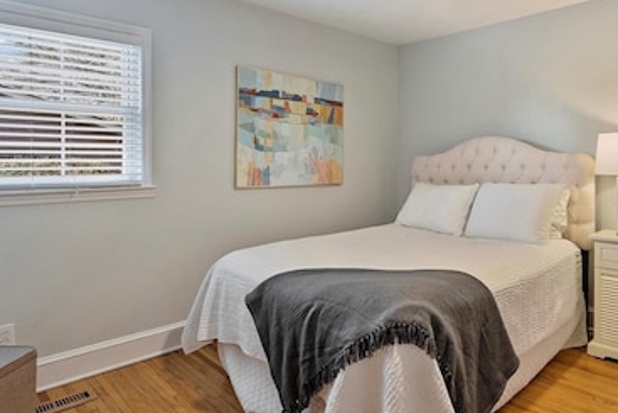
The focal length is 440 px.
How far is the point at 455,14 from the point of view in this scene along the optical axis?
328 cm

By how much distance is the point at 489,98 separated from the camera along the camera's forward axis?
11.7 ft

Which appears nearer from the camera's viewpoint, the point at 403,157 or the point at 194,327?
the point at 194,327

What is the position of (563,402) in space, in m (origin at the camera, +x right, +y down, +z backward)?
(1.34, 1.02, -2.19)

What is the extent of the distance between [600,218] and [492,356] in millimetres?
1774

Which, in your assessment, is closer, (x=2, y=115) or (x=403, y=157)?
(x=2, y=115)

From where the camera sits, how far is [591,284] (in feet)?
9.66

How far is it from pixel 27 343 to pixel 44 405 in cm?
35

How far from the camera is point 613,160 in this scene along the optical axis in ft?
8.07

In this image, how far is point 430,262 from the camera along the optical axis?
2373mm

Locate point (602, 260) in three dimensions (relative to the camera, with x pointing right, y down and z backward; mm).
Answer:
(1899, 354, -2581)

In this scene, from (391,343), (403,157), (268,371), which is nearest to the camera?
(391,343)

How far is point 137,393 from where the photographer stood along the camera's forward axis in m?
2.67

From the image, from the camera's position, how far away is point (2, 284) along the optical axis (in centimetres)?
265

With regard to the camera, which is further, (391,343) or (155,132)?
(155,132)

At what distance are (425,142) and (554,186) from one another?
4.95 ft

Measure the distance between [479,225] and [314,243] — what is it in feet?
3.94

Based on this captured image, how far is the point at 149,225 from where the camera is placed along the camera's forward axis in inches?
121

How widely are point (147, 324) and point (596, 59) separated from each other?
3.61m

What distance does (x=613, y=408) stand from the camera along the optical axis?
2.08m

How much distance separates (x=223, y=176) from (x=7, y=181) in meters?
1.19

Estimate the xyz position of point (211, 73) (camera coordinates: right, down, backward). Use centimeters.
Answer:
(-66, -96, -320)

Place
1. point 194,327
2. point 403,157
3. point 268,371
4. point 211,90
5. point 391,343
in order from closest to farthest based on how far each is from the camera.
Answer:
point 391,343
point 268,371
point 194,327
point 211,90
point 403,157
